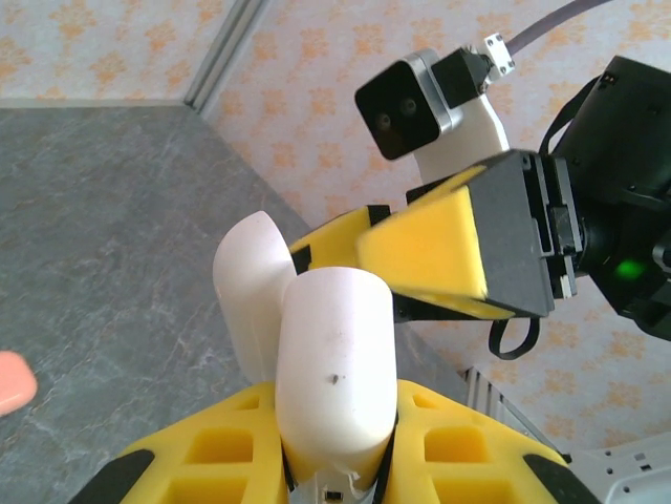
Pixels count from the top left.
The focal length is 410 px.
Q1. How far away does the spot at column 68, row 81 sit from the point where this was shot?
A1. roughly 55.5 cm

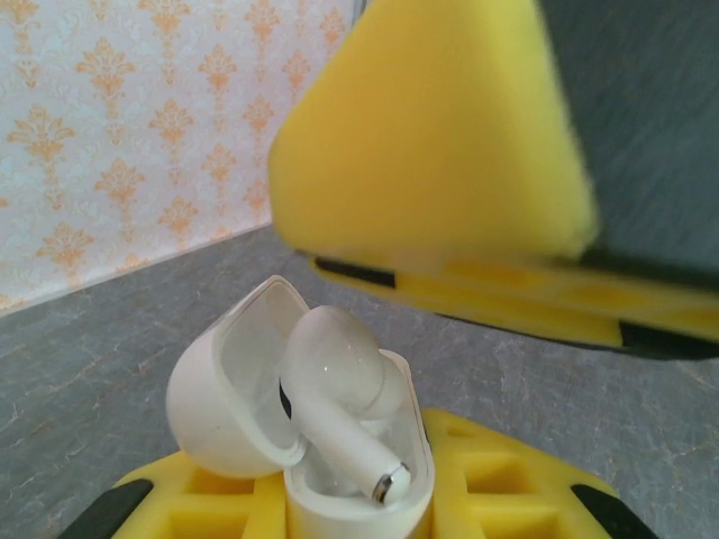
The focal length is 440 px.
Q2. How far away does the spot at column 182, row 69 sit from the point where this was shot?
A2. roughly 52.4 cm

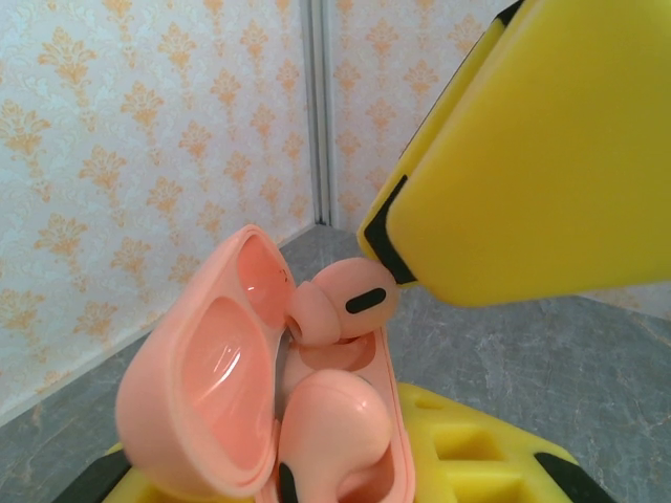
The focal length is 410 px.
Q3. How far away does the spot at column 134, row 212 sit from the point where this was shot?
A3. roughly 55.3 cm

